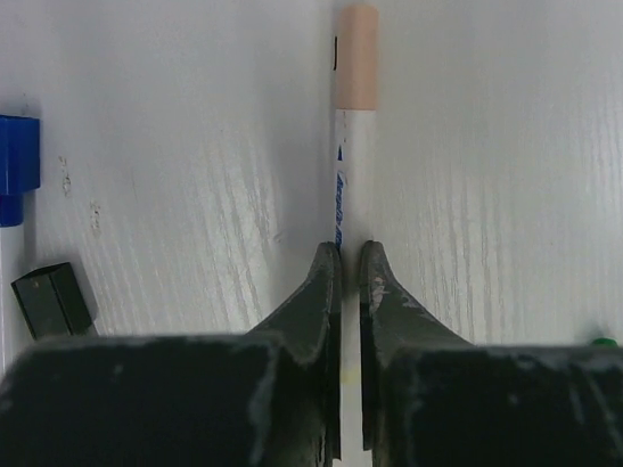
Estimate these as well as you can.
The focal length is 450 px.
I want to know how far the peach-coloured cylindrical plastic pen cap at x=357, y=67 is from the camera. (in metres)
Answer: The peach-coloured cylindrical plastic pen cap at x=357, y=67 has a depth from the camera of 0.137 metres.
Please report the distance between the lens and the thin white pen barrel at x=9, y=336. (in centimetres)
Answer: The thin white pen barrel at x=9, y=336 appears at a camera distance of 14.3 centimetres.
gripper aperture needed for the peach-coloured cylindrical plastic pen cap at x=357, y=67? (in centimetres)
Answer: The breadth of the peach-coloured cylindrical plastic pen cap at x=357, y=67 is about 1.2 centimetres.
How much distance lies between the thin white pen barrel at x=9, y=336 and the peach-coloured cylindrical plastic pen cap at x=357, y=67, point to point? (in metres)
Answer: The estimated distance from the peach-coloured cylindrical plastic pen cap at x=357, y=67 to the thin white pen barrel at x=9, y=336 is 0.142 metres.
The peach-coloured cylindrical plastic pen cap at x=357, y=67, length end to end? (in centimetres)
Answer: The longest measurement of the peach-coloured cylindrical plastic pen cap at x=357, y=67 is around 3.2 centimetres.
